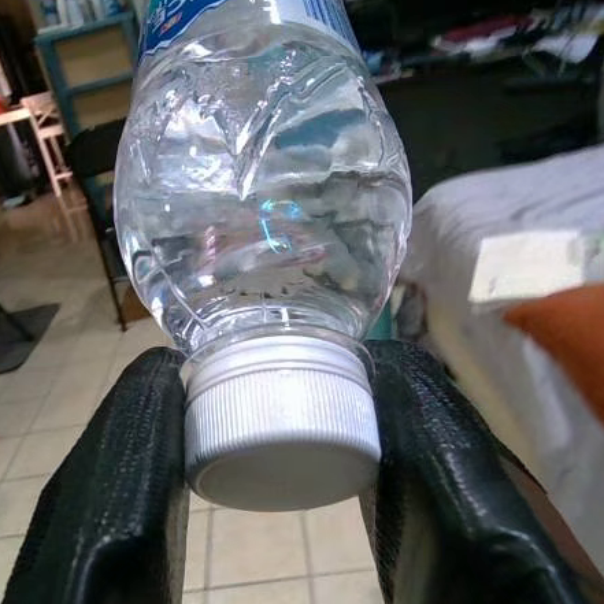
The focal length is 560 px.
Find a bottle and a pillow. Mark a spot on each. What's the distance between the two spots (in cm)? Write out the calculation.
Bottle: pixel (263, 196), depth ≈ 9.7 cm
Pillow: pixel (601, 332), depth ≈ 40.4 cm
Offset across the image ≈ 26.6 cm
Depth offset = 40.4 - 9.7 = 30.7 cm
Distance = √(offset across the image² + depth offset²) = √(26.6² + 30.7²) = 40.6 cm
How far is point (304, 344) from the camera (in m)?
0.076
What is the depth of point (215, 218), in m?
0.098
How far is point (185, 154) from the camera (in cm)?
10.6
